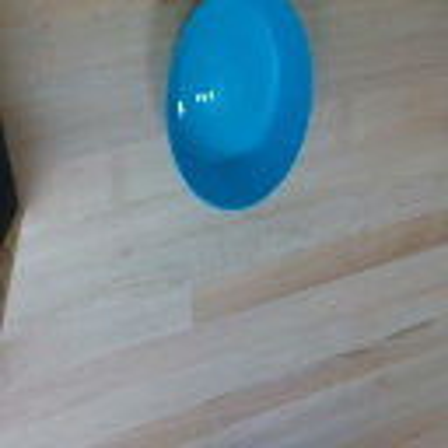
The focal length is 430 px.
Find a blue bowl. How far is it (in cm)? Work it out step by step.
Location: (239, 99)
Opposite edges: (166, 105), (309, 105)
Size in pixels = 309 - 166 = 143 px
Physical size ~ 11.1 cm
Depth = focal length * physical size / size in pixels = 430 * 11.1 / 143 = 33.4 cm
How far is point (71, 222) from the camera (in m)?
0.330
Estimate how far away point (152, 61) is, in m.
0.310
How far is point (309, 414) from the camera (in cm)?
47.7
